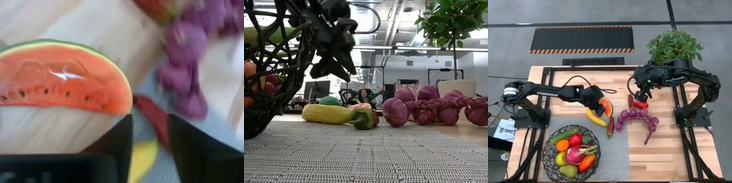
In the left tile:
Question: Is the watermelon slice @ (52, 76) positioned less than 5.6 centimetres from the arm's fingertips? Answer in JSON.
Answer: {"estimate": false}

